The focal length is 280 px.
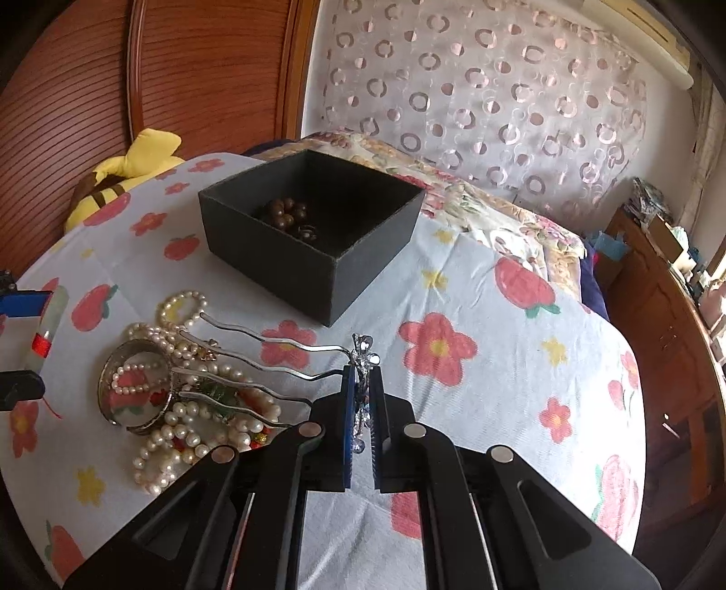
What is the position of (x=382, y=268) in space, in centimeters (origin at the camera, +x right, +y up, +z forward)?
(1.6, 2.9, 21.3)

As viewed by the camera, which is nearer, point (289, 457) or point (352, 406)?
point (289, 457)

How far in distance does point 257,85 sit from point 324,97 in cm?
115.2

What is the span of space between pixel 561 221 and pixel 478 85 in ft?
3.587

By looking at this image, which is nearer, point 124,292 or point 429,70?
point 124,292

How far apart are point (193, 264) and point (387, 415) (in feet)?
0.629

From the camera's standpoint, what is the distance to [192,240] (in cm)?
21.3

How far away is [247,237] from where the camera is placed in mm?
159

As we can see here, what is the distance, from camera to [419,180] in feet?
3.407

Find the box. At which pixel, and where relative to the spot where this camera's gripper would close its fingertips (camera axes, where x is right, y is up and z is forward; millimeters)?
[290, 268], offset (-42, 58, 25)

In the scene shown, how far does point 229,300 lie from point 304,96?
89.05 inches

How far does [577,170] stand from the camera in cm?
126.9

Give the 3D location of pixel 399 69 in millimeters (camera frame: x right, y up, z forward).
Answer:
(255, 1586, 1360)

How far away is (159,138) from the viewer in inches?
16.38

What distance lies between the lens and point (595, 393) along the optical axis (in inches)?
6.68

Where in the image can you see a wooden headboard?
[182,68]

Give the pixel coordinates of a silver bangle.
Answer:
(131, 390)

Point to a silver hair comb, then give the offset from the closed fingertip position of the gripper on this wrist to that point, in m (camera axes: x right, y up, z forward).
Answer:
(281,369), offset (-0.047, 0.001, 0.023)

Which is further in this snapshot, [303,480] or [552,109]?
[552,109]

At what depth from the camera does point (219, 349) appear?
14.9 cm

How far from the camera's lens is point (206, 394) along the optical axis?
12.3 centimetres
